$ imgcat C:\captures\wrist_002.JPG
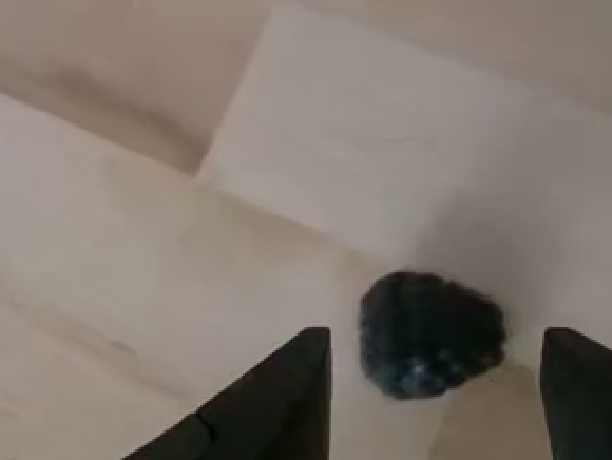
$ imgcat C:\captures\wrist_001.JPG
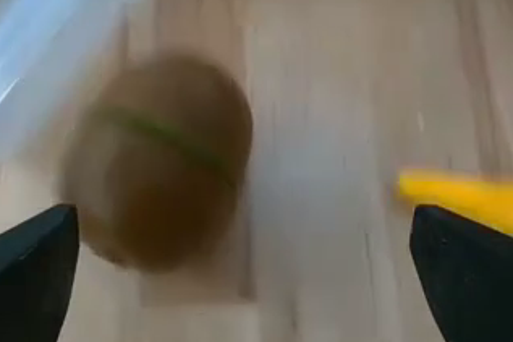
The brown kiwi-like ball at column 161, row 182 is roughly 0.051 meters across.
